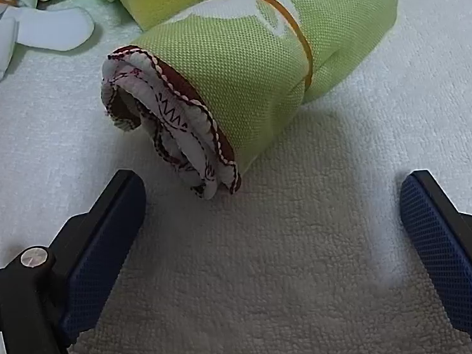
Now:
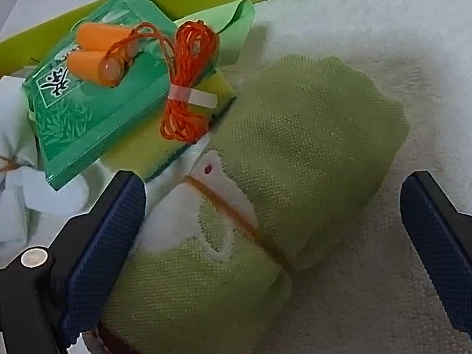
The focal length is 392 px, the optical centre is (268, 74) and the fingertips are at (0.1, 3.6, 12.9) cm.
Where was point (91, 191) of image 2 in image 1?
[95, 32]
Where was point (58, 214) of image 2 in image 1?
[49, 49]
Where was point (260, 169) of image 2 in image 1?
out of view
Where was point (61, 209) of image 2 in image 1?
[54, 44]
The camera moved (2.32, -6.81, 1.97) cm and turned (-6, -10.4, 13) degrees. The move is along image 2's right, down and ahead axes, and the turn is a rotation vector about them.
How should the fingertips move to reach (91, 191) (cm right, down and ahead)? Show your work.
Same point in image 1: (95, 32)
Lens distortion: too large to triangulate
Depth by eye ~ 15.0 cm
Right of the camera ~ -7.6 cm
Down from the camera ~ 5.0 cm
From the fingertips = (right, down, depth) - fingertips = (-7.6, 5.0, 15.0) - (0.1, 3.6, 12.9) = (-7.7, 1.4, 2.1) cm
Is that point where the fingertips would close? no
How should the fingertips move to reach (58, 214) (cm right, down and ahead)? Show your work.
Same point in image 1: (49, 49)
Lens distortion: too large to triangulate
Depth by eye ~ 14.2 cm
Right of the camera ~ -9.0 cm
Down from the camera ~ 6.0 cm
From the fingertips = (right, down, depth) - fingertips = (-9.0, 6.0, 14.2) - (0.1, 3.6, 12.9) = (-9.1, 2.4, 1.3) cm
Is that point where the fingertips would close? no
